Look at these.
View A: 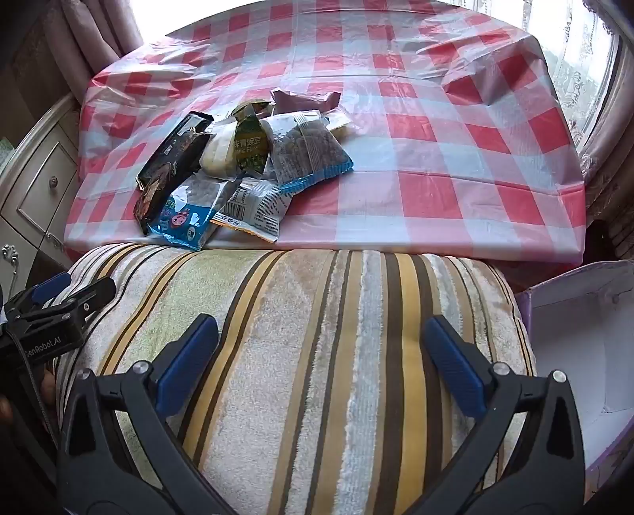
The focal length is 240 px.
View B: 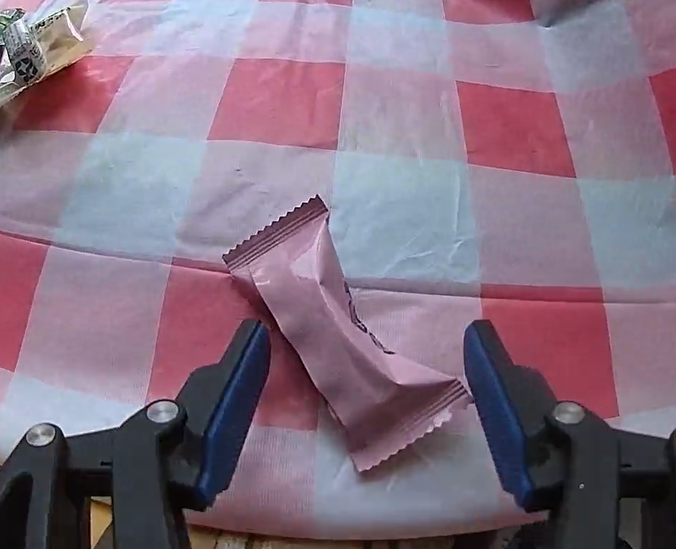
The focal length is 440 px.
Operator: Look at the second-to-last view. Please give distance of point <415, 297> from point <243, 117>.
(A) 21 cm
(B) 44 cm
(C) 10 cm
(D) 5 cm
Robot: A
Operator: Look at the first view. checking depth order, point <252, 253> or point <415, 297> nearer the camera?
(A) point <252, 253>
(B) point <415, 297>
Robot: B
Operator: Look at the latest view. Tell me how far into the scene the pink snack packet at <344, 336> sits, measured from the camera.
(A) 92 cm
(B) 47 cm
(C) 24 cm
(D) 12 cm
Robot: D
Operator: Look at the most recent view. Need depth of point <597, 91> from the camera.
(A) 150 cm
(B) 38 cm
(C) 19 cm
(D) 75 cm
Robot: C
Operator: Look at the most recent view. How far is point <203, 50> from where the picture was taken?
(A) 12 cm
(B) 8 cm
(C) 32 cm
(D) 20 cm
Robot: D
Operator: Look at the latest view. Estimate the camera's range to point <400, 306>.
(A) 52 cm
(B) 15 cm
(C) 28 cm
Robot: B
